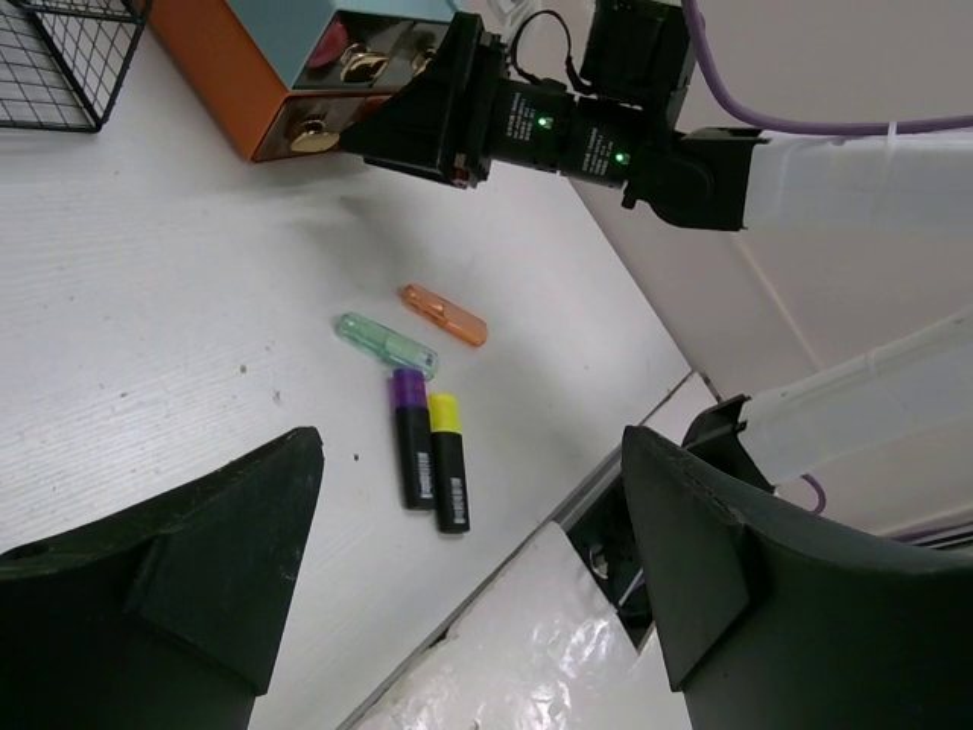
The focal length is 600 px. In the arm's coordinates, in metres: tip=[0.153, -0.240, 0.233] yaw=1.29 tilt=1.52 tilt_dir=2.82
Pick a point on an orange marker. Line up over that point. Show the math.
Orange marker: pixel (450, 318)
Where the gripper would land: (192, 617)
Offset right in the picture ≈ 0.139 m
Offset up in the picture ≈ 0.262 m
Picture right, in the arm's axes = (cos(yaw), sin(yaw)) = (cos(1.29), sin(1.29)) = (0.277, 0.961)
Picture up, in the arm's axes = (-sin(yaw), cos(yaw)) = (-0.961, 0.277)
Move = offset right × picture right + offset up × picture up = 0.139 × (0.277, 0.961) + 0.262 × (-0.961, 0.277) = (-0.213, 0.206) m
Goal = tip + move = (0.153, -0.240) + (-0.213, 0.206) = (-0.060, -0.034) m
Distance to move = √((-0.213)² + 0.206²) = 0.296 m
Lined up already (within 0.02 m)? 0.296 ≥ 0.02, so no
